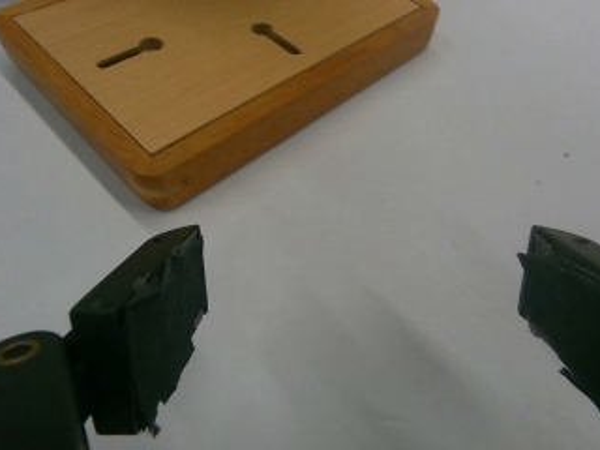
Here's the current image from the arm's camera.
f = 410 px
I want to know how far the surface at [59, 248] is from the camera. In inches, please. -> about 5.6 in
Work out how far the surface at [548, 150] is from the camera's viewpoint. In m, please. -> about 0.178 m
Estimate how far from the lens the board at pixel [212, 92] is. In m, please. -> about 0.157 m
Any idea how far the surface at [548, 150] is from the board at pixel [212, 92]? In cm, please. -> about 14.9 cm
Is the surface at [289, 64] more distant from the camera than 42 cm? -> nope
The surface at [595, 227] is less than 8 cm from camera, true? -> nope
